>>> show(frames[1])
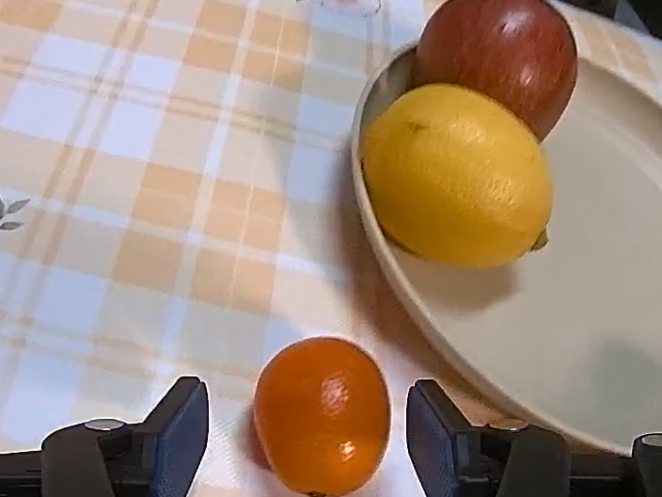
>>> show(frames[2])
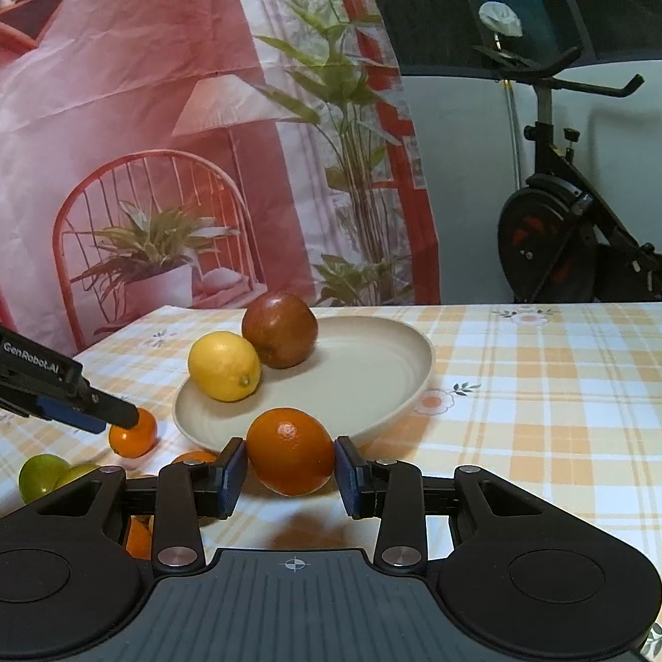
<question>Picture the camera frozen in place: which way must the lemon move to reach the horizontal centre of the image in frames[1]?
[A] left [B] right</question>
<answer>A</answer>
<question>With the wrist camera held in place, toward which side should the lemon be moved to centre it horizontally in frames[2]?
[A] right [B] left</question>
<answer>A</answer>
